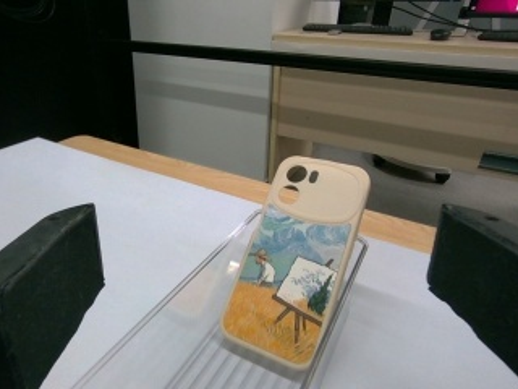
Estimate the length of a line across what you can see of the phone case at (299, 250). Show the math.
Actual span ≈ 16.5 cm
Edge pixels: (262, 354), (331, 162)
Span in the image = √((331 - 262)² + (354 - 162)²) = 204 px
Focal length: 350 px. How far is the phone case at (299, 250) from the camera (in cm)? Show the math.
Depth = focal length · actual span / span in the image = 350 · 16.5 / 204 = 28.3 cm
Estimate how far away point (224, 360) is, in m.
0.262
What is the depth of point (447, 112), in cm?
121.4
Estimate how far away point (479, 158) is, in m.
1.226
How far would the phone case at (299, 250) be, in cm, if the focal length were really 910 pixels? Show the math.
Depth = focal length · actual span / span in the image = 910 · 16.5 / 204 = 73.6 cm
